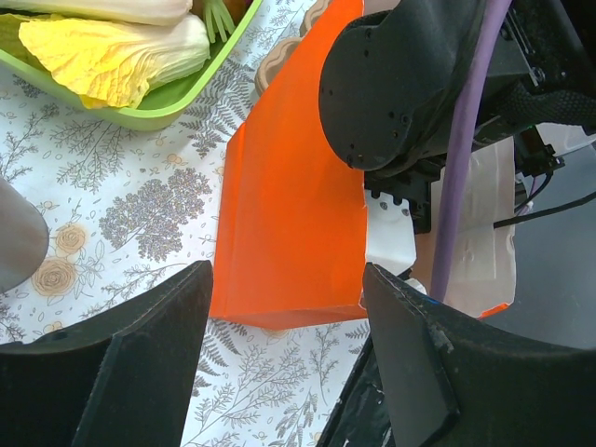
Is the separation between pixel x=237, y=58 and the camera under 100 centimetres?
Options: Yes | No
Yes
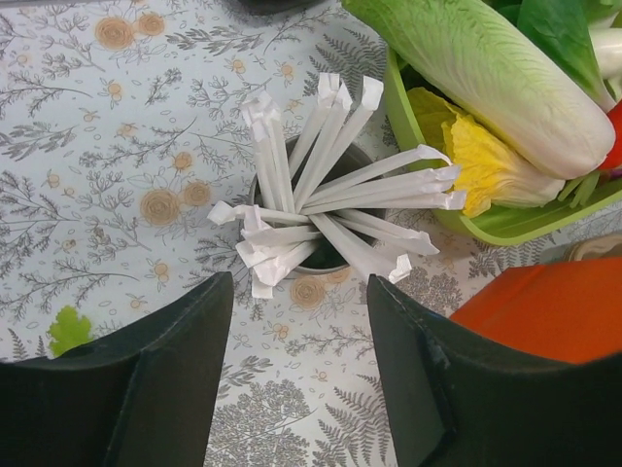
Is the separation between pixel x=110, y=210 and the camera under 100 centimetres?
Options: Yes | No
Yes
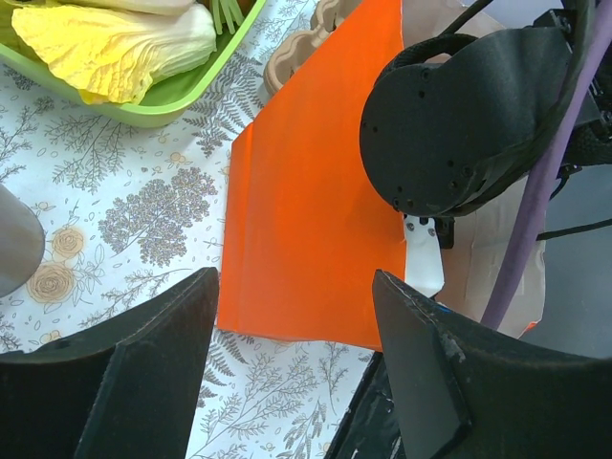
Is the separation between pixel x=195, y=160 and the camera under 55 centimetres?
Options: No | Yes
Yes
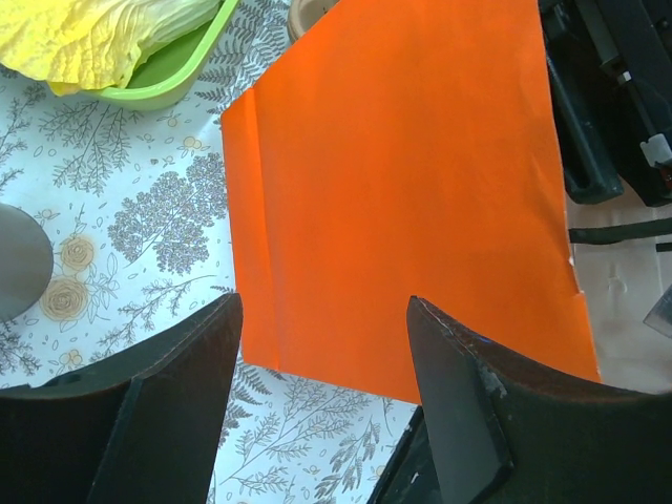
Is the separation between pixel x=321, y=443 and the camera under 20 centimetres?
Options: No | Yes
No
